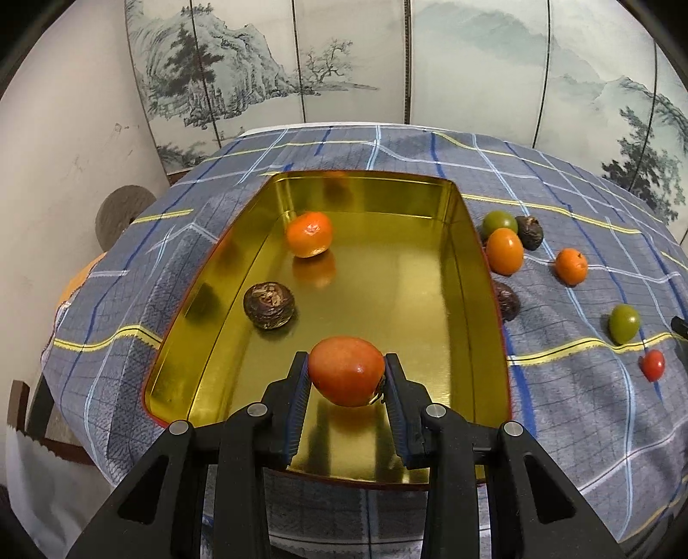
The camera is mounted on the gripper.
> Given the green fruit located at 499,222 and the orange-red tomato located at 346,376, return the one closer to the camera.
the orange-red tomato
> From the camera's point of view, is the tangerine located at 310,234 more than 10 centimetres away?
yes
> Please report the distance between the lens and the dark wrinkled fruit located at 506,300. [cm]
approx. 15.3 centimetres
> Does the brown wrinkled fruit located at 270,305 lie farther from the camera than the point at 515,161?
no
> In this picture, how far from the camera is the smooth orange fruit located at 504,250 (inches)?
approx. 7.2 inches
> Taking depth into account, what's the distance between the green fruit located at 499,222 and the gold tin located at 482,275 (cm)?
approx. 9.9 centimetres
